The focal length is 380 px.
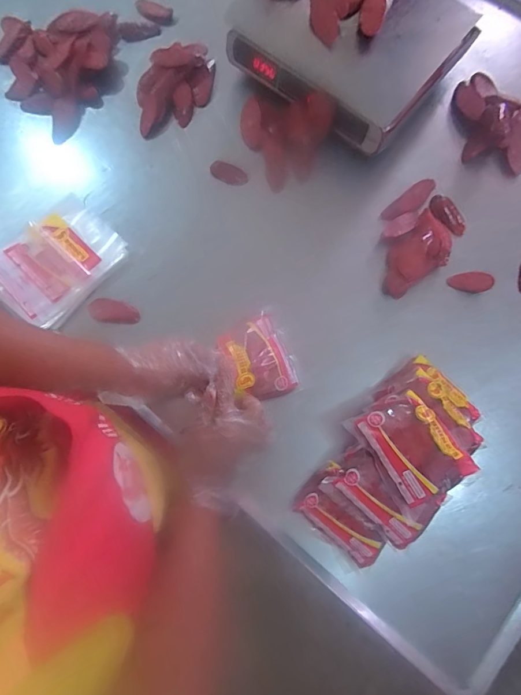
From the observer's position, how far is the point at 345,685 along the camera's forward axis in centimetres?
118.4

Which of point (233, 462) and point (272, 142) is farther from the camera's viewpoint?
point (272, 142)

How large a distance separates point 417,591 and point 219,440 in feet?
1.188

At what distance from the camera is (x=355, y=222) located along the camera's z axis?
67.6 cm

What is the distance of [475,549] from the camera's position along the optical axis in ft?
1.842

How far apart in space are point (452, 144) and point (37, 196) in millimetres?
801

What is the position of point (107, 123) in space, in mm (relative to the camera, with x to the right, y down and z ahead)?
(-295, -431, 740)

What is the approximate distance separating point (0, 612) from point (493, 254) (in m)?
0.775

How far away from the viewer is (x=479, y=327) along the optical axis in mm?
638

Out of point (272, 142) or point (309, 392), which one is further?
point (272, 142)

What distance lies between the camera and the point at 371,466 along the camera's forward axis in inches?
20.27

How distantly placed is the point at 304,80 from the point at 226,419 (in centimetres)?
58.3

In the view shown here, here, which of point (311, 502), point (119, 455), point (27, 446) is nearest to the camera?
point (27, 446)

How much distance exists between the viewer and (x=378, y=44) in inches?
24.47

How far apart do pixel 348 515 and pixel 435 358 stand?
284 mm

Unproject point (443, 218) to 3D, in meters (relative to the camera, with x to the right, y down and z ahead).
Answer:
(0.323, -0.226, 0.676)

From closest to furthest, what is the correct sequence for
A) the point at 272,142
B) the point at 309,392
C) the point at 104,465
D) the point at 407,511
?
the point at 104,465 → the point at 407,511 → the point at 309,392 → the point at 272,142

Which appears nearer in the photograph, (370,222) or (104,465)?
(104,465)

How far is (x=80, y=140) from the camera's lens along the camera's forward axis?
0.737m

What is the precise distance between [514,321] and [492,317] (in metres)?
0.035

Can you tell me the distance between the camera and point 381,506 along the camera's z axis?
0.515m

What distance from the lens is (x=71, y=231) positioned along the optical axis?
2.159ft

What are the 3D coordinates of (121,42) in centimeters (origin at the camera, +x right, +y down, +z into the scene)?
(-26.6, -58.3, 73.5)
